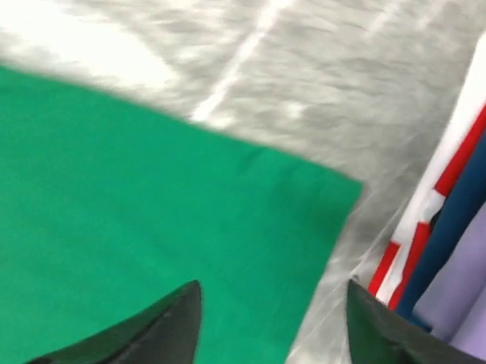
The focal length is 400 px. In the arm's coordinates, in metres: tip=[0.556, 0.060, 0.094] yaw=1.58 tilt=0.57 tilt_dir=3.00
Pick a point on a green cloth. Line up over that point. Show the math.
Green cloth: pixel (96, 202)
Spot straight below the gripper: (265, 233)
Error right in the image ≈ -0.087 m
Error up in the image ≈ 0.020 m
Image right, in the arm's axes = (cos(yaw), sin(yaw)) = (cos(1.58), sin(1.58)) = (-0.009, 1.000)
Image up, in the arm's axes = (-sin(yaw), cos(yaw)) = (-1.000, -0.009)
Move = error right × image right + error up × image up = -0.087 × (-0.009, 1.000) + 0.020 × (-1.000, -0.009) = (-0.019, -0.087) m
Goal = tip + move = (0.556, 0.060) + (-0.019, -0.087) = (0.537, -0.027) m
Length of the move = √((-0.019)² + (-0.087)²) = 0.089 m
Already lined up (within 0.02 m)? 0.089 ≥ 0.02, so no
